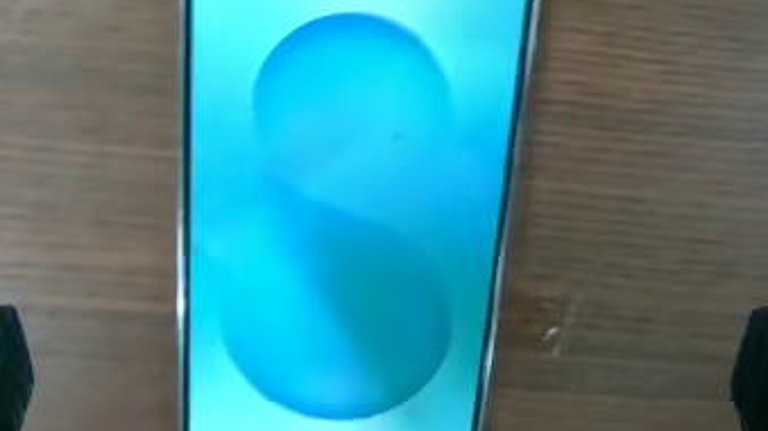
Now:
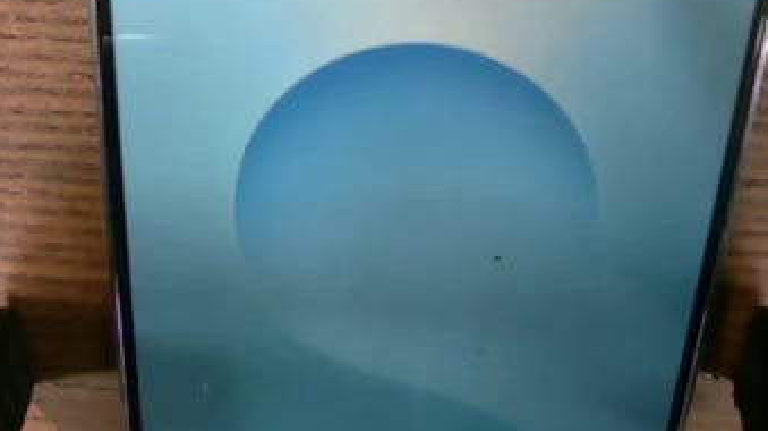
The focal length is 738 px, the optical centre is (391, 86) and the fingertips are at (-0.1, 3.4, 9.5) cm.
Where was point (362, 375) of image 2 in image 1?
[321, 208]
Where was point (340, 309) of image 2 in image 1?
[310, 165]
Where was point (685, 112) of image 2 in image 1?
[491, 55]
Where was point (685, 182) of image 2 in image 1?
[494, 95]
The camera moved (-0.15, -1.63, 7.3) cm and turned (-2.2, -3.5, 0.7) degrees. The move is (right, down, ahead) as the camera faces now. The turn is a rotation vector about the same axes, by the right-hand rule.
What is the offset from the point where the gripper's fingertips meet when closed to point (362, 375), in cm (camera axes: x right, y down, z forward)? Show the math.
Match in image 1: (321, 208)
Lens distortion: small
With the camera's turn undone = (321, 208) rotated by (2.2, 3.5, -0.7) degrees = (368, 179)
Parallax in y = 179 − 375 = -196 px
Pixels from centre = 179 − 86 = 93 px
Depth = (focal length × move down − pixels from centre × move ahead) / parallax = (738 × (-1.63) − 93 × 7.3) / (-196) = (-1202.94 − 678.9) / (-196) = -1881.84 / (-196) = 9.6 cm
Right of the camera = (x − centre x) × depth / focal length = (362 − 391) × 9.6 / 738 = -0.4 cm
Down from the camera = (y − centre y) × depth / focal length = (375 − 86) × 9.6 / 738 = 3.8 cm
Offset = (right, down, depth) − fingertips = (-0.4, 3.8, 9.6) − (-0.1, 3.4, 9.5) = (-0.3, 0.4, 0.1) cm
Between the fingers? yes
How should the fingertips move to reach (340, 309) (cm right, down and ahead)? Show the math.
Match in image 1: (310, 165)
Lens distortion: small
With the camera's turn undone = (310, 165) rotated by (2.2, 3.5, -0.7) degrees = (356, 137)
Parallax in y = 137 − 309 = -172 px
Pixels from centre = 137 − 86 = 51 px
Depth = (focal length × move down − pixels from centre × move ahead) / parallax = (738 × (-1.63) − 51 × 7.3) / (-172) = (-1202.94 − 372.3) / (-172) = -1575.24 / (-172) = 9.2 cm
Right of the camera = (x − centre x) × depth / focal length = (340 − 391) × 9.2 / 738 = -0.6 cm
Down from the camera = (y − centre y) × depth / focal length = (309 − 86) × 9.2 / 738 = 2.8 cm
Offset = (right, down, depth) − fingertips = (-0.6, 2.8, 9.2) − (-0.1, 3.4, 9.5) = (-0.5, -0.6, -0.3) cm
Between the fingers? yes
